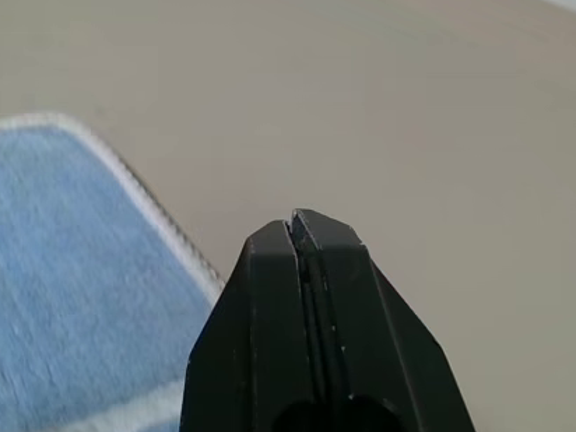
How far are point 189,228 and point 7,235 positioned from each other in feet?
0.267

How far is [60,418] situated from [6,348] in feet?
0.125

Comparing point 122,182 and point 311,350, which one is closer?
point 311,350

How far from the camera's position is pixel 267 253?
3.02 inches

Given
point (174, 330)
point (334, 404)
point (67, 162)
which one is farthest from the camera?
point (67, 162)

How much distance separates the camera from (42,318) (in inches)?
7.96

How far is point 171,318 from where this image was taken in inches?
8.32

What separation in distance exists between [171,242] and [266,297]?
18.2 cm

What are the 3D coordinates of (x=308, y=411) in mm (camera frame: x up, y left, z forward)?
(-21, -2, 60)

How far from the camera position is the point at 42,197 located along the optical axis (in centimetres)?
25.8

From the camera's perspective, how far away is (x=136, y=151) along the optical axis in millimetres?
304

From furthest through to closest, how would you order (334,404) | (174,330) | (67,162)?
(67,162)
(174,330)
(334,404)

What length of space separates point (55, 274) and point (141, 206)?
0.187 ft

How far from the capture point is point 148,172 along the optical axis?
0.953 ft

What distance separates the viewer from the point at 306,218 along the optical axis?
0.088m

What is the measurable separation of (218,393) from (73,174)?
0.243m

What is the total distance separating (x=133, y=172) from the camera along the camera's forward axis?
0.941 feet

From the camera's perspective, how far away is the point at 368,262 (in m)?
0.076

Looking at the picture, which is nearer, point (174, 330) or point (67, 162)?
point (174, 330)

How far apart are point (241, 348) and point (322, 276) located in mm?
15

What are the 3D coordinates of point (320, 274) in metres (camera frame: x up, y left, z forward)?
(-0.008, -0.004, 0.073)

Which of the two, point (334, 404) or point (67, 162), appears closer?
point (334, 404)

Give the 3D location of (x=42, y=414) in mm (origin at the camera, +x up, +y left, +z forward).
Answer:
(-63, 78, 170)
